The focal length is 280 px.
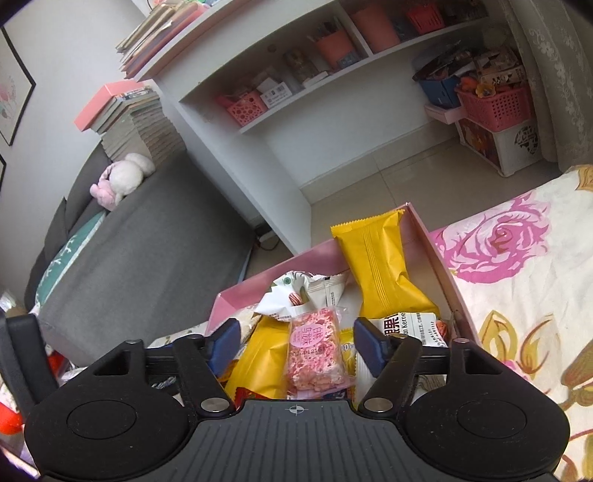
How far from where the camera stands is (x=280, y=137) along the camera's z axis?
101.7 cm

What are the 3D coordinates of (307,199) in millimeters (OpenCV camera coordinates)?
(46, -177, 1165)

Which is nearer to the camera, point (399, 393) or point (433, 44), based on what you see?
point (399, 393)

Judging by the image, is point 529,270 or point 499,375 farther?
point 529,270

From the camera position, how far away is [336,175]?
1100mm

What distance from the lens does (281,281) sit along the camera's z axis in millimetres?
262

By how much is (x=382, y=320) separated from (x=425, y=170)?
0.90m

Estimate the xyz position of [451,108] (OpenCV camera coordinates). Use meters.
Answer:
(0.496, -0.435, 0.723)

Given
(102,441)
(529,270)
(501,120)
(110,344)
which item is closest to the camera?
(102,441)

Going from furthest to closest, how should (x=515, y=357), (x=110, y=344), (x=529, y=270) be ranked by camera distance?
(x=110, y=344), (x=529, y=270), (x=515, y=357)

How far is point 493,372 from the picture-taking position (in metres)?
0.06

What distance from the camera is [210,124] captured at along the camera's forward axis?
2.228 feet

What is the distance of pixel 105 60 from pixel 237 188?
83.9cm

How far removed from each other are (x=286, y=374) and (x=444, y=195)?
794 millimetres

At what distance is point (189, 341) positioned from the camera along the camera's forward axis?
9.0cm

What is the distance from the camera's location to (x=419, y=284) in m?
0.23

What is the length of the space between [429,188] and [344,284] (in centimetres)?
72.1

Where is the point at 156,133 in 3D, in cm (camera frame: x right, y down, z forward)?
(-48.2, -37.8, 83.0)

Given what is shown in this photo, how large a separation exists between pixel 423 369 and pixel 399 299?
122mm

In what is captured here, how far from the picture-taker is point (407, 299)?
7.60 inches

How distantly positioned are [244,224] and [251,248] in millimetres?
104

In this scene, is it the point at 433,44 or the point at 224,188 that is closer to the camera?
the point at 433,44

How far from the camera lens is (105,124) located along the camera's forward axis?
0.71 m
